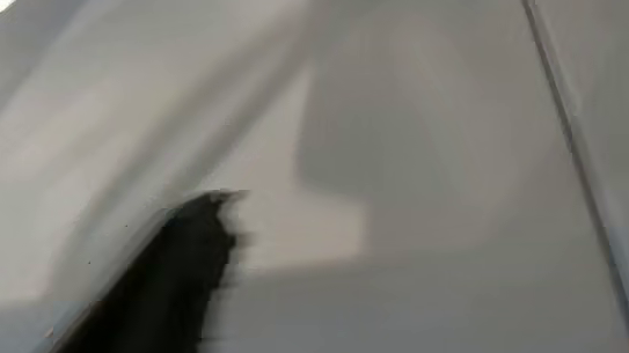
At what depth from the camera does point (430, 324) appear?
20.2cm

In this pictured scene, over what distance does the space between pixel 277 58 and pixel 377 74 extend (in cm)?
5.8

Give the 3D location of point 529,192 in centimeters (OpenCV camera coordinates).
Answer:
(7.0, 0.5, 23.8)

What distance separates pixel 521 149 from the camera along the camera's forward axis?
0.259 meters

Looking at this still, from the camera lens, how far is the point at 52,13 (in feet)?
1.593

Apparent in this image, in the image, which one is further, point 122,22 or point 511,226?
point 122,22

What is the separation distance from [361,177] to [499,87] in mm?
73

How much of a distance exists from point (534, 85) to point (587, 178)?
0.065m

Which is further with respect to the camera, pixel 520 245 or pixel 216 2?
pixel 216 2

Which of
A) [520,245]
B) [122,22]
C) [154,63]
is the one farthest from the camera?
[122,22]

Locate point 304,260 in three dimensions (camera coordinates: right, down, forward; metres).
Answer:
(-0.003, 0.027, 0.237)

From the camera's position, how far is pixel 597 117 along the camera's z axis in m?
0.264

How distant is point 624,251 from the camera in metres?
0.205

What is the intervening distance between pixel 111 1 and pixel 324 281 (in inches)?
12.45

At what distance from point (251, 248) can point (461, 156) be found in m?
0.080

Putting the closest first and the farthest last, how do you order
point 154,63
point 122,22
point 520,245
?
point 520,245, point 154,63, point 122,22

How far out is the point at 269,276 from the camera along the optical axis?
0.770 ft

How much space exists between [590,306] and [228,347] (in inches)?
3.99

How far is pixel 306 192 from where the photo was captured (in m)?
0.268

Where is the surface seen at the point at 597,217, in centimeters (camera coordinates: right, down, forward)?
(8.7, 1.2, 22.1)

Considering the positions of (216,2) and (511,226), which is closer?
(511,226)

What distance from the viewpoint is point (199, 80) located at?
14.29 inches

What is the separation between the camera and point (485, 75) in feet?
1.008
